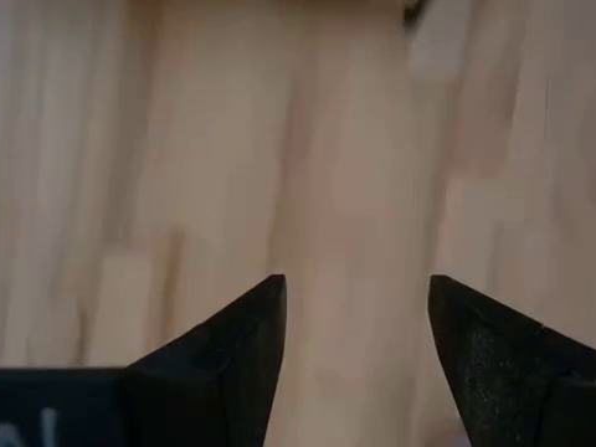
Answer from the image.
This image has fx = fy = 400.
How far into the scene is the spot at <489, 384>, counting from the camera? Use inches. Roughly is fine.
~3 inches
Would you say the spot at <260, 379> is behind the spot at <68, 343>, depth-wise, from the camera's view?
No
Say the depth of the spot at <340, 35>. Use inches. Roughly is fine.
~13 inches
So which is further, the spot at <302, 90> or the spot at <468, 320>?
The spot at <302, 90>
Less than 0.7 inches from the camera: is that where the spot at <14, 424> is?
No
